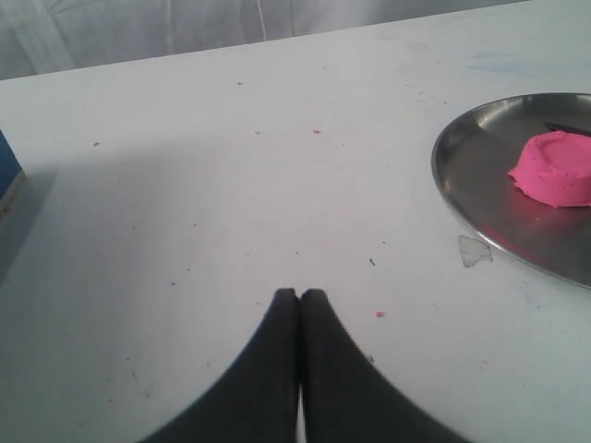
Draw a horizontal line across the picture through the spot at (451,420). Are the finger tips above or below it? Above.
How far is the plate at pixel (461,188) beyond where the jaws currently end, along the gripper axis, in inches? Roughly 10.1 inches.
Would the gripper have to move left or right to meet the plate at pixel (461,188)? Right.
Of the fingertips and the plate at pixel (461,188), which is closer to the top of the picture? The plate at pixel (461,188).
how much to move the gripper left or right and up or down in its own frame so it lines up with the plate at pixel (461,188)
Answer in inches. 5.4 inches right / 2.0 inches down.
